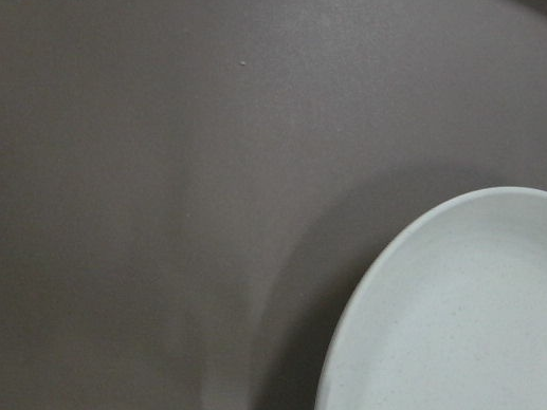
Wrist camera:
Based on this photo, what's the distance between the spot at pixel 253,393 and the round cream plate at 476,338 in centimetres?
About 10.3 cm.
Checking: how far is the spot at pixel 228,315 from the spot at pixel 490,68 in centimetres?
Just about 18.3 cm.
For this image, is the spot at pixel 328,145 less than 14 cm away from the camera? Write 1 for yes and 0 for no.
0
